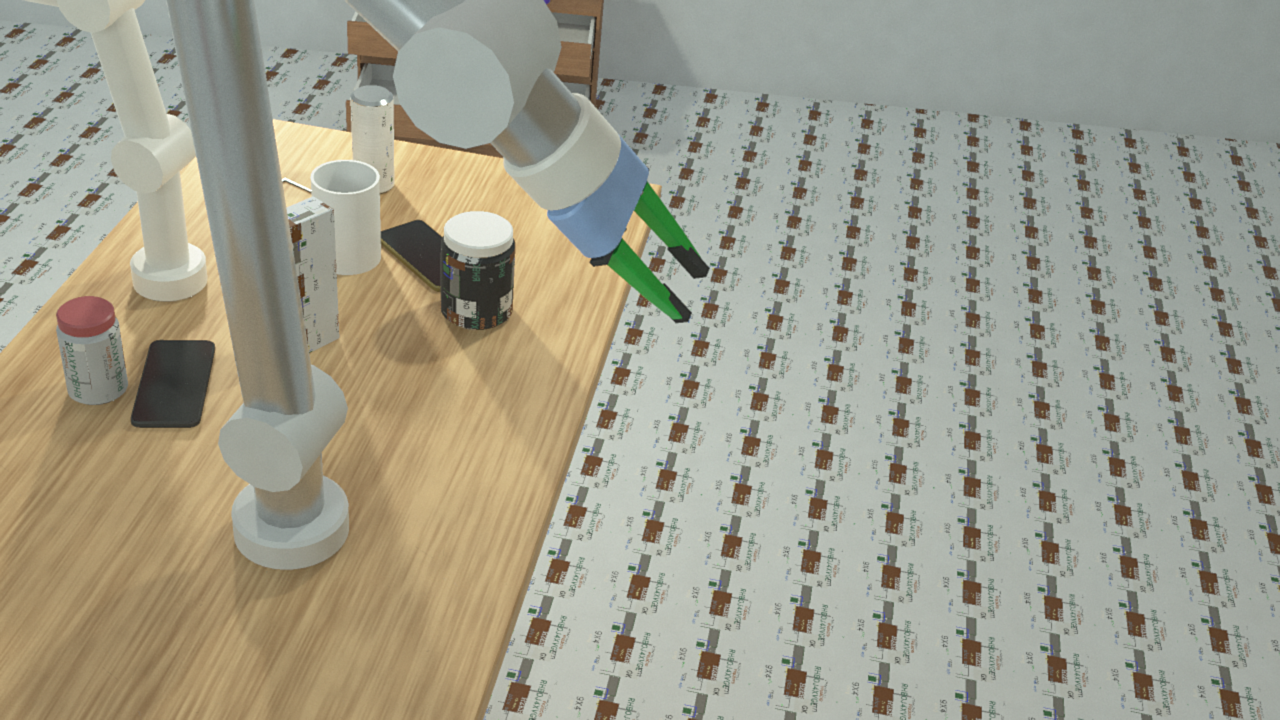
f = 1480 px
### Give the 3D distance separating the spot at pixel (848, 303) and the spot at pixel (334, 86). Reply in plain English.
The distance is about 1.61 m.

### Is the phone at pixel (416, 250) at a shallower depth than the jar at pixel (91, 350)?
no

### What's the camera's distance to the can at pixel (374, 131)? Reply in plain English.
Looks like 1.86 m.

